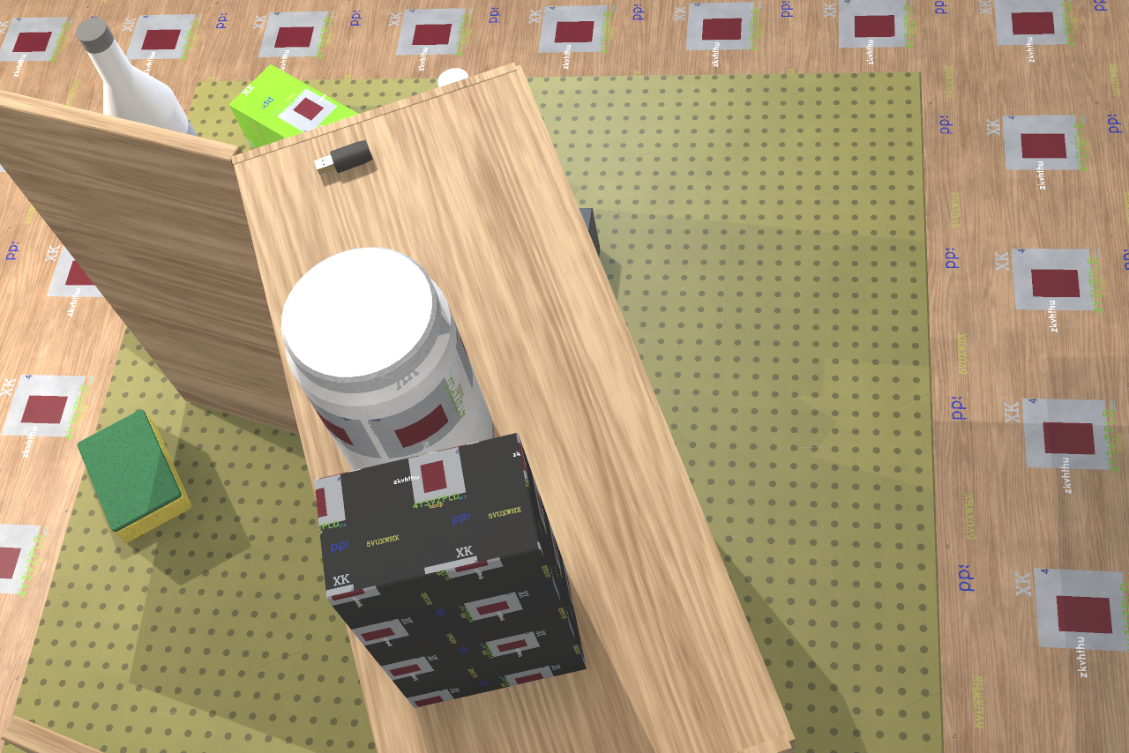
Planning a pinch grasp on the sponge near (133, 476): how wide is it?
around 7.9 centimeters
depth of the plug near (345, 158)
around 92.3 centimeters
Work out how far the box near (450, 570) is from the camera's viewpoint.
around 59.5 centimeters
